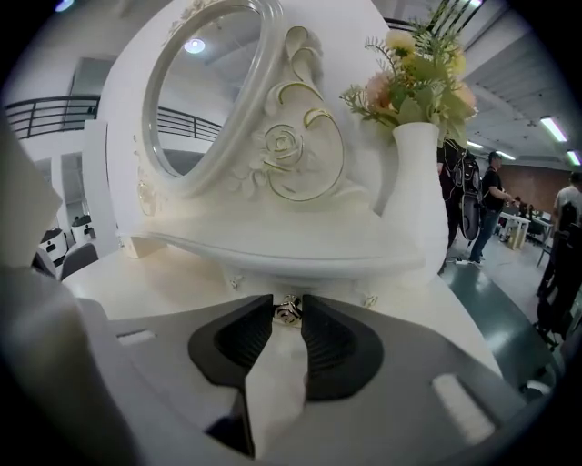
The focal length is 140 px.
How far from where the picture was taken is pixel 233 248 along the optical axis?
0.101 meters

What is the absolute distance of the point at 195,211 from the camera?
0.281 m

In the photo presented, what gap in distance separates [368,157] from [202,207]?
1.065ft

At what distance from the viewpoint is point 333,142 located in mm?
162

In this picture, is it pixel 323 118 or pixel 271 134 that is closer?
pixel 323 118

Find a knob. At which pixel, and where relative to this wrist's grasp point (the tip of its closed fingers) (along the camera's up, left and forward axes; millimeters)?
(287,311), offset (-15, -6, -3)

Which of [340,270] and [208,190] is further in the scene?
[208,190]

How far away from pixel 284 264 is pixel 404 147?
188 millimetres

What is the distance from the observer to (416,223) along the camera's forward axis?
0.409 ft

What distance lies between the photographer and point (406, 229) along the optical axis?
0.132 metres

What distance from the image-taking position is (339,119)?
15.3 cm

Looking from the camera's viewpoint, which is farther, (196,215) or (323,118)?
(196,215)

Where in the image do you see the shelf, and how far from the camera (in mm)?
(299, 255), 85 mm

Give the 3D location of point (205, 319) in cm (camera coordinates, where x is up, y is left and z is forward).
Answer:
(-4.8, 4.4, 5.8)

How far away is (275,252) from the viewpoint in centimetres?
9.1

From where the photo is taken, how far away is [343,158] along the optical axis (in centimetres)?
16.6

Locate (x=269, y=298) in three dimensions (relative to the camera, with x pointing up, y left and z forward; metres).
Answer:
(-0.052, 0.015, 0.097)

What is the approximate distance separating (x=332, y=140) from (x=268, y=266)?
17.7 centimetres

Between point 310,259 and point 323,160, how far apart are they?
0.148 m
